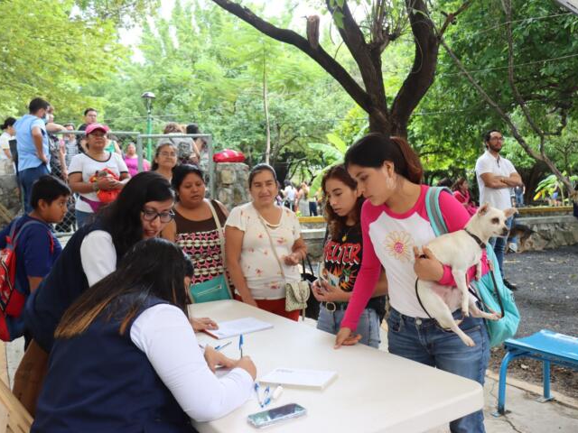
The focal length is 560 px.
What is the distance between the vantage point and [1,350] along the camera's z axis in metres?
4.64

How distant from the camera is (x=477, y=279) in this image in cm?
200

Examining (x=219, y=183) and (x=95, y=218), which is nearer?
(x=95, y=218)

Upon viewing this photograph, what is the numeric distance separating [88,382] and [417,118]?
10.7 meters

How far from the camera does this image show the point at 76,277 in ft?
7.48

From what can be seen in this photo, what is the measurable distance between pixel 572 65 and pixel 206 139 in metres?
5.62

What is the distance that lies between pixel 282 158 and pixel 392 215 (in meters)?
24.7

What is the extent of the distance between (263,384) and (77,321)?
681 mm

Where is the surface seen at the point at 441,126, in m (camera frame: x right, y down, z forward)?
(2.88, -1.70, 10.54)

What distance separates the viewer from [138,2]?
22.1 feet

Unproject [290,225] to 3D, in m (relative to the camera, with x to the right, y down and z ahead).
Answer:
(0.01, 0.06, 3.64)

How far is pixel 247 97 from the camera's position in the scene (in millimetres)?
21602

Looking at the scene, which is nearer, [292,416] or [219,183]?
[292,416]

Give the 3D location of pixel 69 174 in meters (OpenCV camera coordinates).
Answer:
(-1.94, -0.37, 4.97)

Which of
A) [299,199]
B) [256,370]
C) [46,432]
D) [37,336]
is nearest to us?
[46,432]

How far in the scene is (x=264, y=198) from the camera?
11.7ft

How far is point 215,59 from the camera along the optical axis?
24.4 metres

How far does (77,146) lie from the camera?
7349mm

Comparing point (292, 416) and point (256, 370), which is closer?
point (292, 416)

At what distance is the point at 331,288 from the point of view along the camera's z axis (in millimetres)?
2794

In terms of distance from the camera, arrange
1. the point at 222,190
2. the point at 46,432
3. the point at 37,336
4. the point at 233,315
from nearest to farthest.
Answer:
1. the point at 46,432
2. the point at 37,336
3. the point at 233,315
4. the point at 222,190

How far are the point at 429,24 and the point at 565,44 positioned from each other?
16.4ft

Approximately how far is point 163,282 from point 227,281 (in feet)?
6.34
